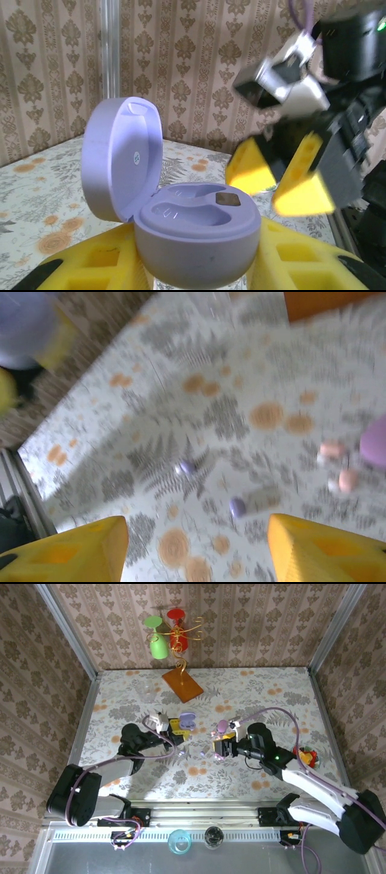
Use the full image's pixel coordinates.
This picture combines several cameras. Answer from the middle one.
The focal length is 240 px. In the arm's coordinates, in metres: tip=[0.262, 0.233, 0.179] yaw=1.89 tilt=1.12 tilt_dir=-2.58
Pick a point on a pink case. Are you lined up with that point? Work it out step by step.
Pink case: at (376, 440)
Going straight down, the gripper lands at: (277, 569)
Gap right in the picture: about 0.111 m
Gap up in the picture: about 0.091 m
Picture right, in the arm's axes = (cos(yaw), sin(yaw)) = (cos(1.89), sin(1.89)) = (-0.314, 0.949)
Picture up, in the arm's axes = (-sin(yaw), cos(yaw)) = (-0.949, -0.314)
Move = gap right * picture right + gap up * picture up = 0.111 * (-0.314, 0.949) + 0.091 * (-0.949, -0.314) = (-0.121, 0.077) m
New position = tip + move = (0.262, 0.233) + (-0.121, 0.077) = (0.141, 0.310) m
Length of the move = sqrt((-0.121)^2 + 0.077^2) = 0.143 m
Lined up (within 0.02 m)? 0.143 >= 0.02, so no
